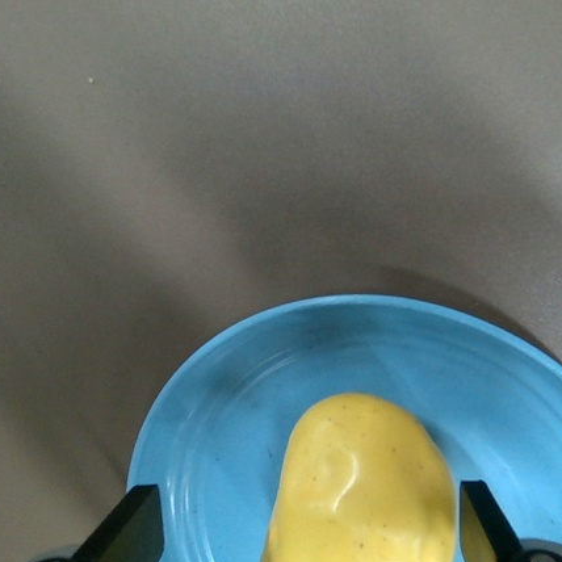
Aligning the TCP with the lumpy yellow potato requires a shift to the right.
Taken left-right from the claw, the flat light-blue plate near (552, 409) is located 0.077 m right.
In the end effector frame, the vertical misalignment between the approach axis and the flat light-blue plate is 0.031 m up.
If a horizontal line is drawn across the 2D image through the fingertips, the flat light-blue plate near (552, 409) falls above it.
